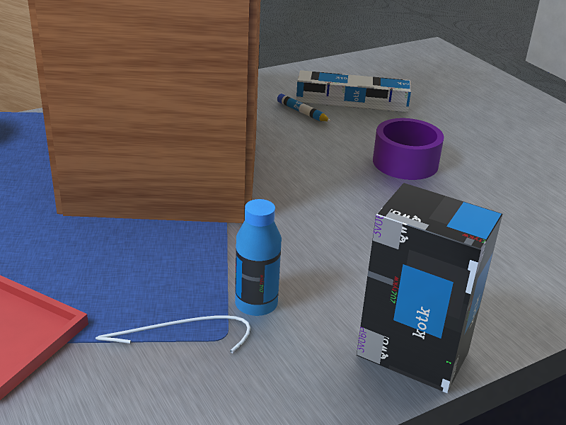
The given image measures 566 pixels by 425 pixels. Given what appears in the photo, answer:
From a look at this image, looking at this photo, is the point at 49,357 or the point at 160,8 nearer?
the point at 49,357

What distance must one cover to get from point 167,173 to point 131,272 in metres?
0.129

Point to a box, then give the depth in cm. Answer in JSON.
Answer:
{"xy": [354, 91], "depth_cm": 122.7}

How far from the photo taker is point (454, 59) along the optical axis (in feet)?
4.730

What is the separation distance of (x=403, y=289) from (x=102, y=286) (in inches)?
13.23

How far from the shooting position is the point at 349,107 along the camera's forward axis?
1.244m

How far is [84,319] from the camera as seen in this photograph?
0.773 metres

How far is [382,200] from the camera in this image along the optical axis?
1.010 metres

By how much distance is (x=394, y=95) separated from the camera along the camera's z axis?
122.4cm

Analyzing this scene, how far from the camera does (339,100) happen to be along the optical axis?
1.238m

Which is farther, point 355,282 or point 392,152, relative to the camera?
point 392,152

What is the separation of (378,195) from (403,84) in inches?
11.51

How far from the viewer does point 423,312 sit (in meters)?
0.695

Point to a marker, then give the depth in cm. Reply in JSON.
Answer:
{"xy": [302, 108], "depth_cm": 120.7}

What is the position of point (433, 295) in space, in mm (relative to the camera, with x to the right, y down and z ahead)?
(134, 74, 681)

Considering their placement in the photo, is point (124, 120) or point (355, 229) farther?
point (355, 229)

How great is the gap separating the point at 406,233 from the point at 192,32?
1.075ft

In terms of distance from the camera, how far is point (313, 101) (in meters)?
1.245

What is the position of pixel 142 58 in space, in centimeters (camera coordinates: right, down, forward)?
(-15.2, -16.7, 82.9)
